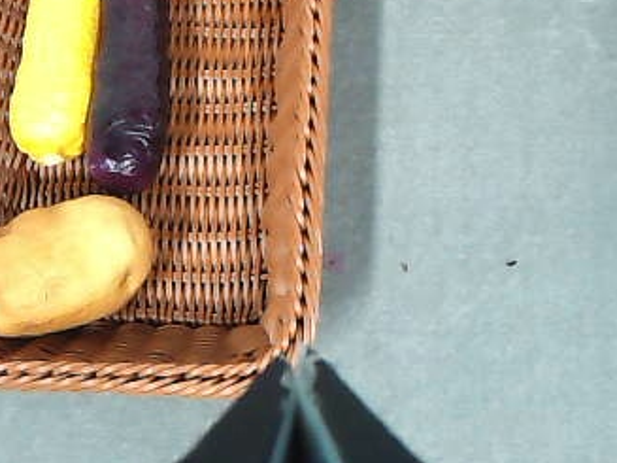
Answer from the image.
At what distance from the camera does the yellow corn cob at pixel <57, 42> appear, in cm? Roughly 42.6 centimeters.
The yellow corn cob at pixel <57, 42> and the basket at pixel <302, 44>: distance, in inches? Roughly 4.9 inches.
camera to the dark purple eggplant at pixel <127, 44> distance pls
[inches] Roughly 16.6 inches.
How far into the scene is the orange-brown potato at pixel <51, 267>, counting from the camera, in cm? Roughly 38.3 centimeters.
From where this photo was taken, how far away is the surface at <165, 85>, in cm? Roughly 43.1 centimeters.
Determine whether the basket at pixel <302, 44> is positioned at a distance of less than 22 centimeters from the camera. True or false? False.
